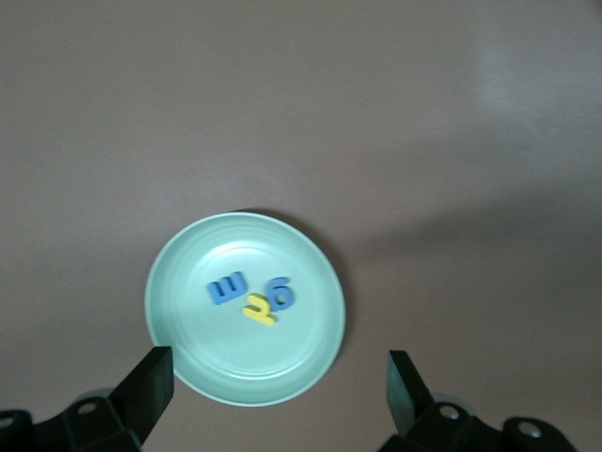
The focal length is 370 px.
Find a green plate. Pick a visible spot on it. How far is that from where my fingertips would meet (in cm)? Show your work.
Where the fingertips would meet: at (281, 367), depth ≈ 16.4 cm
Green plate: at (245, 301), depth ≈ 37.7 cm
Forward = object depth - fingertip depth = 37.7 - 16.4 = 21.3 cm
Right of the fingertips ≈ -4.9 cm
Down from the fingertips ≈ 1.2 cm
Distance = sqrt(forward^2 + right^2 + down^2) = sqrt(21.3^2 + (-4.9)^2 + 1.2^2) = 21.9 cm
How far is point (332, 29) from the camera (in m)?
0.338
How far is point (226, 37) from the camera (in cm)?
35.0
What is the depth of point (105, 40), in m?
0.364
